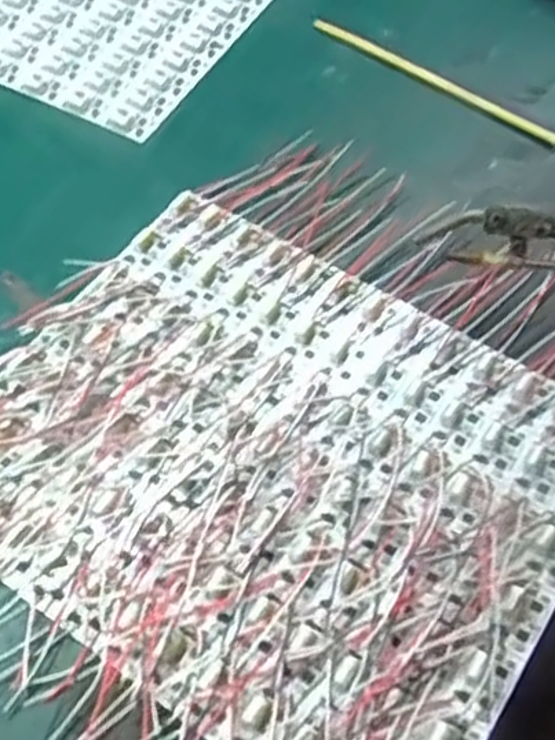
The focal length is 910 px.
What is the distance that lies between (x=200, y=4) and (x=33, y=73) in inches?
5.33

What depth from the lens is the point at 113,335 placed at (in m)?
0.487

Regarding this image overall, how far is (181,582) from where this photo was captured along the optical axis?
0.421 metres

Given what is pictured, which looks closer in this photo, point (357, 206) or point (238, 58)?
point (357, 206)

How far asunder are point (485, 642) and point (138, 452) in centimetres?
18.4

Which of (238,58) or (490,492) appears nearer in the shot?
(490,492)

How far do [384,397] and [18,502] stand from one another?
192mm

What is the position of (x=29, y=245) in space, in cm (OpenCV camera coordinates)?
(-14.7, -7.4, 53.2)

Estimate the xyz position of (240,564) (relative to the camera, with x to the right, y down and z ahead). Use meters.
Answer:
(-0.017, 0.089, 0.425)

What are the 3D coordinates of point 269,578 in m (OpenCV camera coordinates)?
(-0.004, 0.094, 0.419)

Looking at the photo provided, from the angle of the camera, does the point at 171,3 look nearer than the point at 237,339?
No

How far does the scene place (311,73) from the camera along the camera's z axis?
62.9 cm

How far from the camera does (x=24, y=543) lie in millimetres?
427

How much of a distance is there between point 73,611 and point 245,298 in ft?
0.635

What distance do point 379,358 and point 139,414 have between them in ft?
0.430

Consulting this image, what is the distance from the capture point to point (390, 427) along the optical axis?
1.531 feet

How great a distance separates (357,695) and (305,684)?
0.94 inches

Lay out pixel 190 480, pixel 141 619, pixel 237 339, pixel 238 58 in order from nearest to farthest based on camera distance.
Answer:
1. pixel 141 619
2. pixel 190 480
3. pixel 237 339
4. pixel 238 58

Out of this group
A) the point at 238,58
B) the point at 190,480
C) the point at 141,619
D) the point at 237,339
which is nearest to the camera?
the point at 141,619

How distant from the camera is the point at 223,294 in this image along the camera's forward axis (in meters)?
0.512

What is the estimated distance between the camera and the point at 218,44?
0.630 meters

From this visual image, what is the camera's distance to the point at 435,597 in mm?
418

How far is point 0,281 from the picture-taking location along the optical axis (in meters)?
0.515
